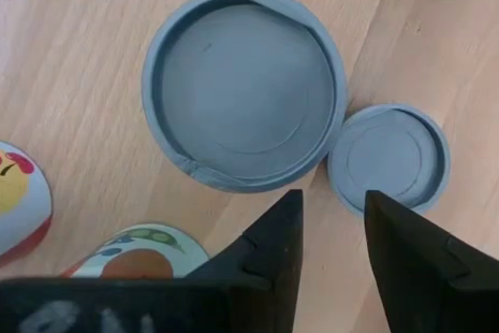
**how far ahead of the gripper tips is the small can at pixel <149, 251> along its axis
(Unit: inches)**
Around 0.9 inches forward.

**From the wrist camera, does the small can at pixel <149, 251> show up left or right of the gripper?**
Pretty sure it's left.

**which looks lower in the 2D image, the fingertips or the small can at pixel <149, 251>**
In the 2D image, the small can at pixel <149, 251> appears lower than the fingertips.

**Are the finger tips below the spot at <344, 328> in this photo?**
No.

